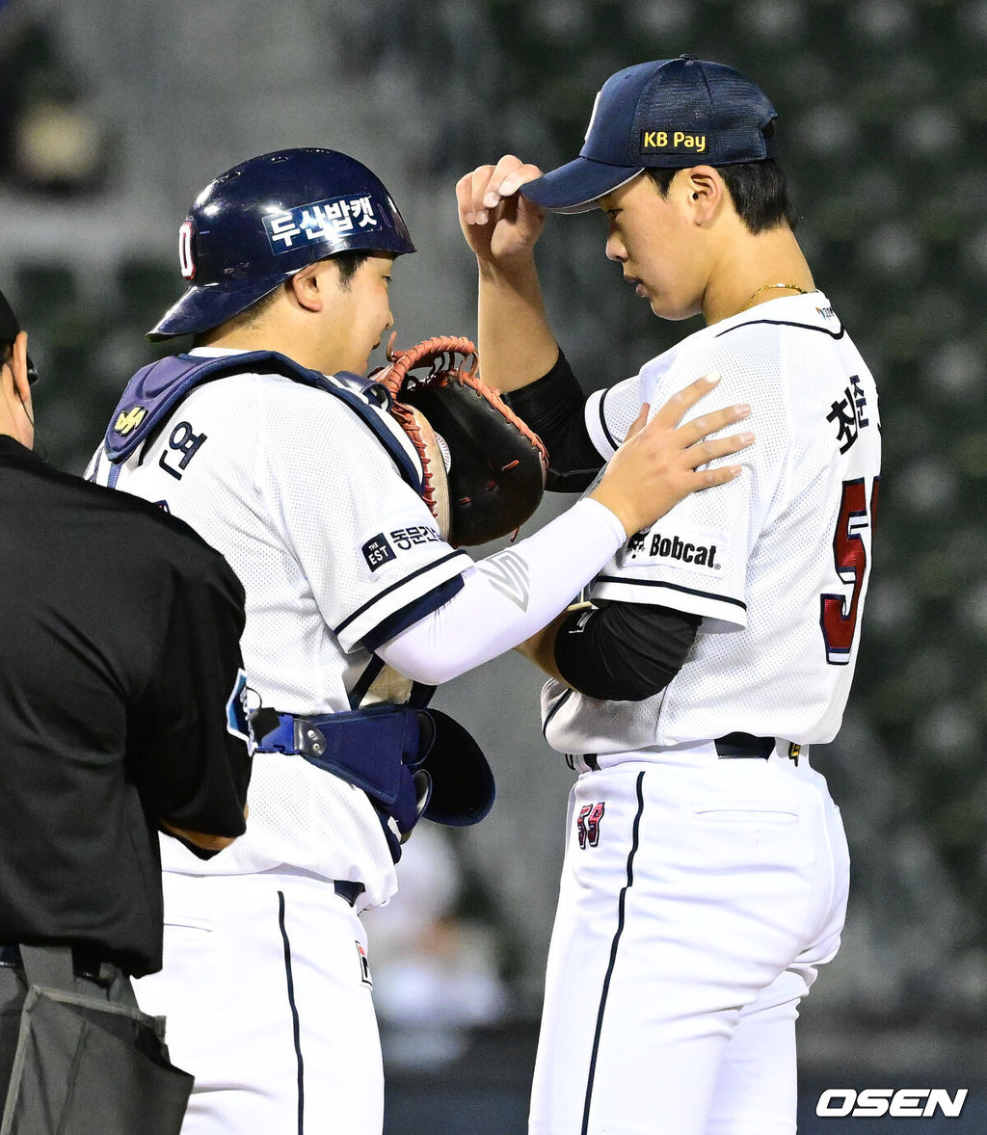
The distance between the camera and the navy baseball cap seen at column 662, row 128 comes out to 2.46 metres.
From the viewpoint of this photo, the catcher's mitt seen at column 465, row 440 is 2.44 metres away.
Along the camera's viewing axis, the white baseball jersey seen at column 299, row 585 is 2.25 metres out.
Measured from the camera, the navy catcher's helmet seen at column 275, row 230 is 2.35 metres away.
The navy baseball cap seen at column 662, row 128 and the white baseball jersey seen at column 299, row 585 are 0.65 metres apart.
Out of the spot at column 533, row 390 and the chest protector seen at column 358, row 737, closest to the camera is the chest protector seen at column 358, row 737.
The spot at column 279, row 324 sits 2.37 metres from the camera.
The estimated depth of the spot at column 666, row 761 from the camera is 2.40 metres.
